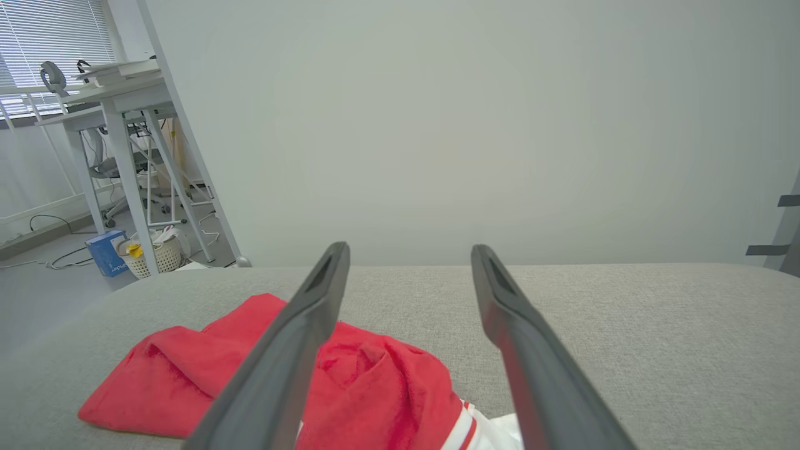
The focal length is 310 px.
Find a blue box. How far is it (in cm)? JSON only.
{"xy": [108, 250], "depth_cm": 135.8}
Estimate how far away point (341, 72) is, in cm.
54.1
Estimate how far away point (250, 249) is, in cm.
80.7
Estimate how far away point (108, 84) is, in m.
0.79
